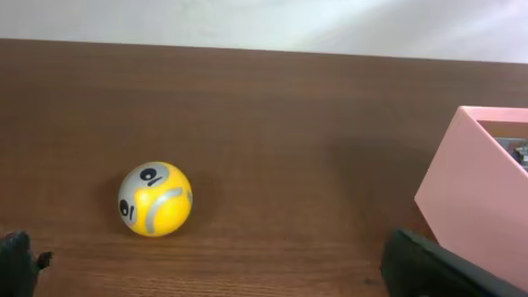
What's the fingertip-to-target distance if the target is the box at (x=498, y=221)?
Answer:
23.7 cm
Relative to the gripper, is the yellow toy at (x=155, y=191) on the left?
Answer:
yes
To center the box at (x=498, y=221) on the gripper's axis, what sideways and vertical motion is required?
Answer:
18.7 cm to the right / 9.2 cm down
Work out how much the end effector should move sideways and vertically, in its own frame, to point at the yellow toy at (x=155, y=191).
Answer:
4.2 cm to the left / 9.3 cm down
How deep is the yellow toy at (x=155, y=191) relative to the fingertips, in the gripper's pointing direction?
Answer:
14.7 cm
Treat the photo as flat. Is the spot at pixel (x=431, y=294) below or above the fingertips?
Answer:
below
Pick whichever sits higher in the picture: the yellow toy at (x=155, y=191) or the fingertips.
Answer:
the yellow toy at (x=155, y=191)
